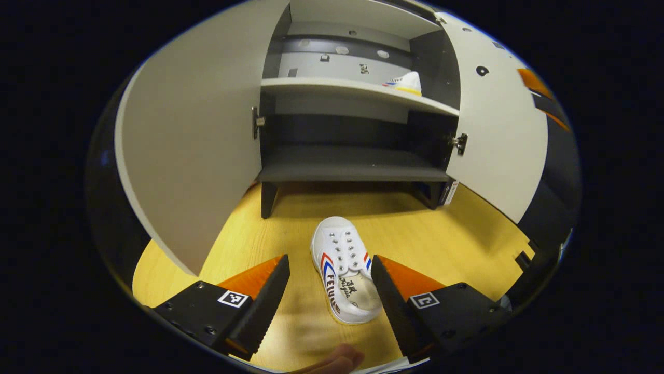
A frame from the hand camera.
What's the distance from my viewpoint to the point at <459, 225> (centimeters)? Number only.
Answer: 33.5
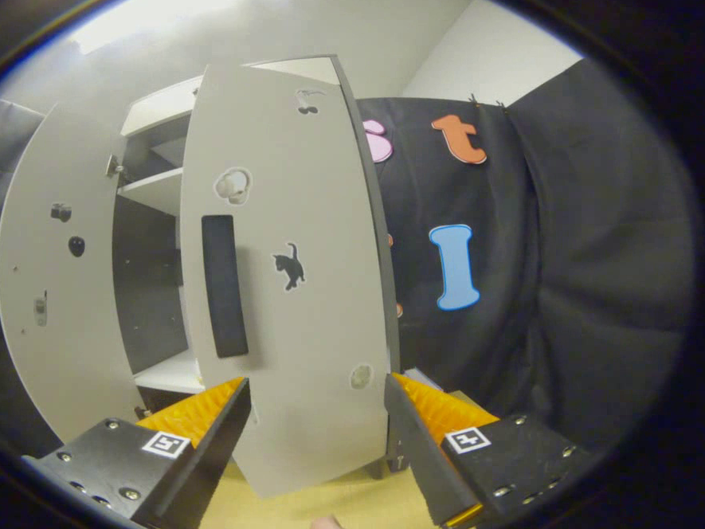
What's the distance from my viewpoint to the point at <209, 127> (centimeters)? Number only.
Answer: 24.0
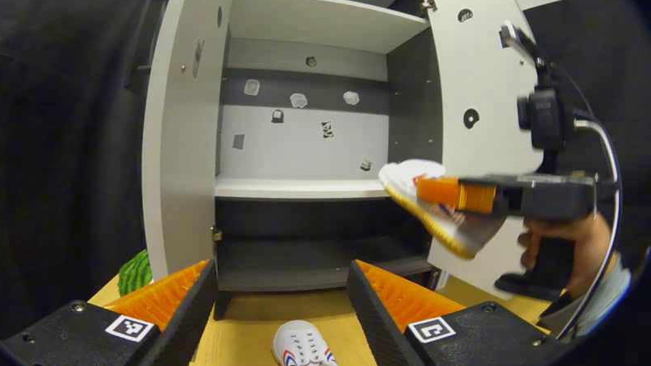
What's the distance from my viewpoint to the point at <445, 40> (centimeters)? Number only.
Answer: 45.3
